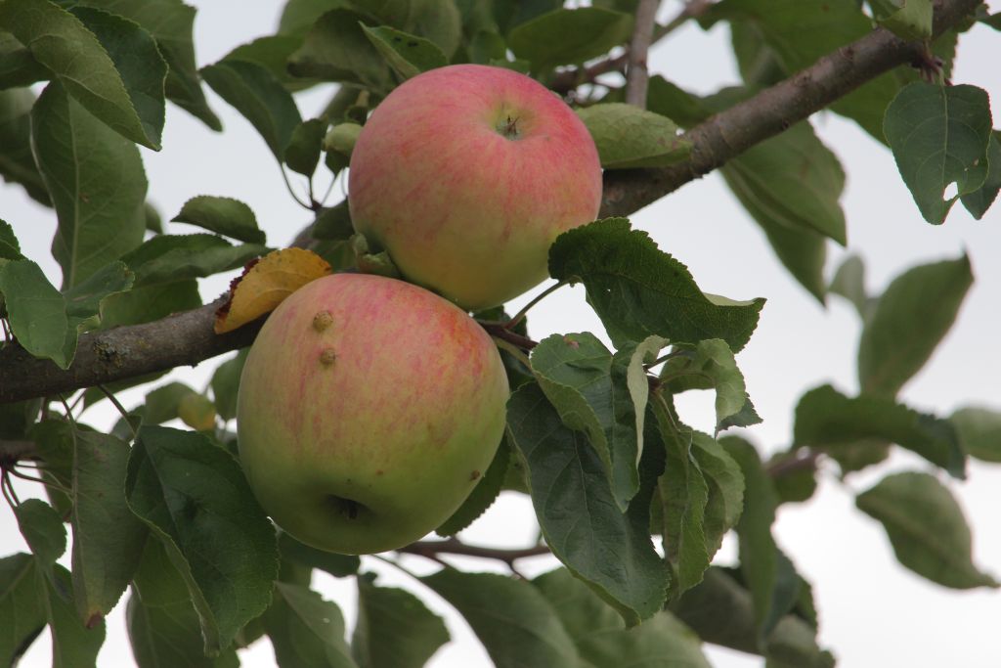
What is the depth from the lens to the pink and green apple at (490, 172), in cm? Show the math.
Edges: (347, 186), (602, 186)
Physical span across the view: about 7.3 cm
Span in pixels = 602 - 347 = 255 px
Focal length: about 7810 px
Depth = focal length * physical span / span in pixels = 7810 * 7.3 / 255 = 223.6 cm
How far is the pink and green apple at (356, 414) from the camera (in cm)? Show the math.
Edges: (372, 275), (372, 554)
Physical span across the view: about 7.9 cm
Span in pixels = 554 - 275 = 279 px
Depth = focal length * physical span / span in pixels = 7810 * 7.9 / 279 = 221.1 cm
